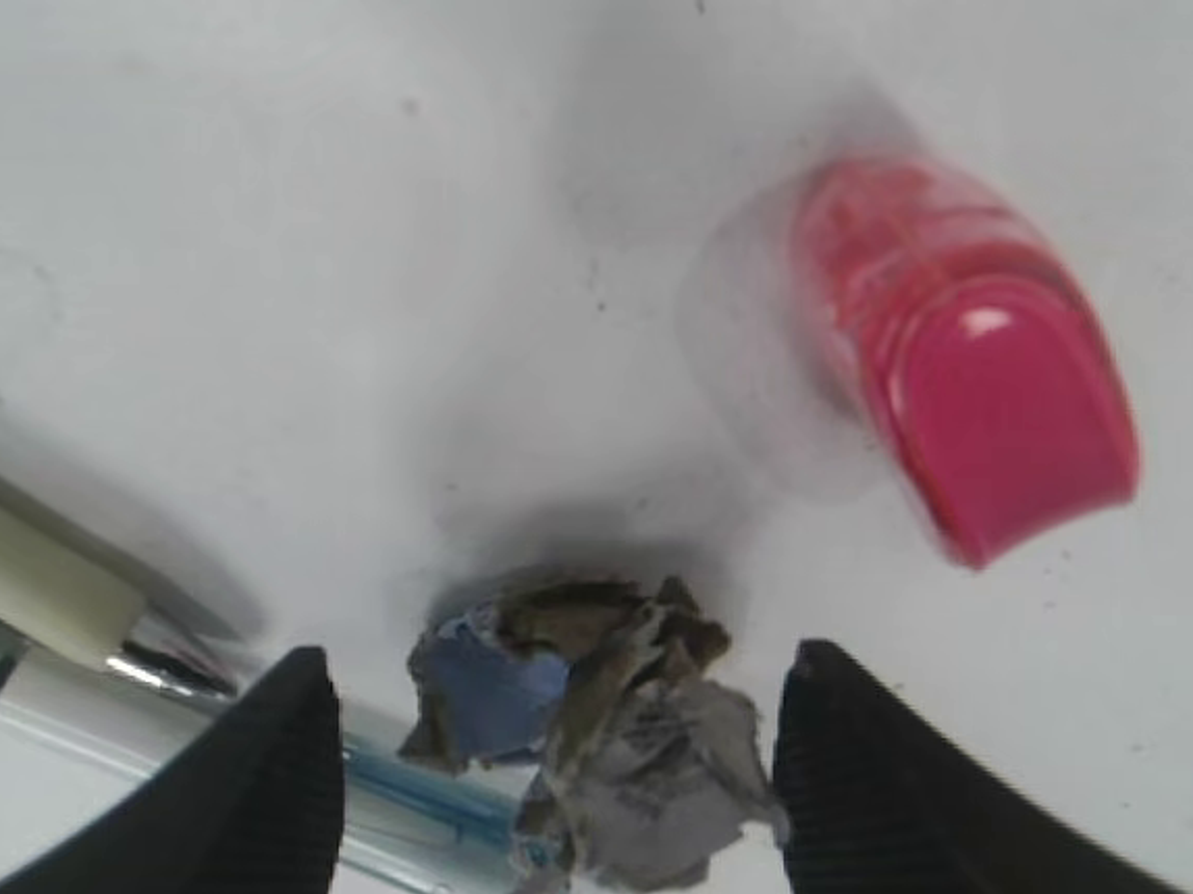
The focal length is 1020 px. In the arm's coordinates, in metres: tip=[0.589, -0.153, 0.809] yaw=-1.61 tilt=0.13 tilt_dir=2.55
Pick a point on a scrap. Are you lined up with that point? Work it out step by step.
Scrap: pixel (589, 730)
Spot straight below the gripper: (554, 673)
Error right in the image ~ 0.004 m
Error up in the image ~ 0.001 m
Image right, in the arm's axes = (cos(yaw), sin(yaw)) = (cos(-1.61), sin(-1.61)) = (-0.039, -0.999)
Image up, in the arm's axes = (-sin(yaw), cos(yaw)) = (0.999, -0.039)
Move = error right * image right + error up * image up = 0.004 * (-0.039, -0.999) + 0.001 * (0.999, -0.039) = (0.001, -0.004) m
New position = tip + move = (0.589, -0.153) + (0.001, -0.004) = (0.590, -0.157) m
Distance to move = sqrt(0.001**2 + (-0.004)**2) = 0.004 m
Lined up (within 0.02 m)? 0.004 < 0.02, so yes
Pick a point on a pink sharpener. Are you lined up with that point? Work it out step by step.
Pink sharpener: pixel (965, 385)
Spot straight below the gripper: (554, 673)
Error right in the image ~ 0.033 m
Error up in the image ~ 0.047 m
Image right, in the arm's axes = (cos(yaw), sin(yaw)) = (cos(-1.61), sin(-1.61)) = (-0.039, -0.999)
Image up, in the arm's axes = (-sin(yaw), cos(yaw)) = (0.999, -0.039)
Move = error right * image right + error up * image up = 0.033 * (-0.039, -0.999) + 0.047 * (0.999, -0.039) = (0.046, -0.035) m
New position = tip + move = (0.589, -0.153) + (0.046, -0.035) = (0.635, -0.188) m
Distance to move = sqrt(0.046**2 + (-0.035)**2) = 0.058 m
Lined up (within 0.02 m)? 0.058 >= 0.02, so no
